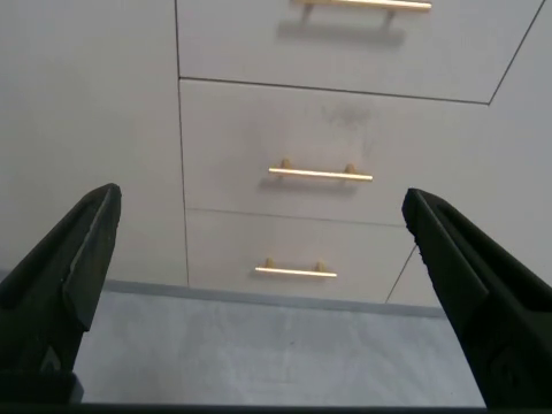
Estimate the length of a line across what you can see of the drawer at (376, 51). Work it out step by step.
Real span ≈ 35.1 cm
Opposite edges: (179, 51), (515, 51)
Apparent span = 515 − 179 = 336 px
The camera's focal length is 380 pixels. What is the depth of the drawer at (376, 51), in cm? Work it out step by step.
Distance from the camera = focal length × real span / apparent span = 380 × 35.1 / 336 = 39.7 cm
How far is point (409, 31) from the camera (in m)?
0.377
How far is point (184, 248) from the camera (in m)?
0.620
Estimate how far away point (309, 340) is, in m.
0.724
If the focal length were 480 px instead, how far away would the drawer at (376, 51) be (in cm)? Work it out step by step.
Distance from the camera = focal length × real span / apparent span = 480 × 35.1 / 336 = 50.1 cm
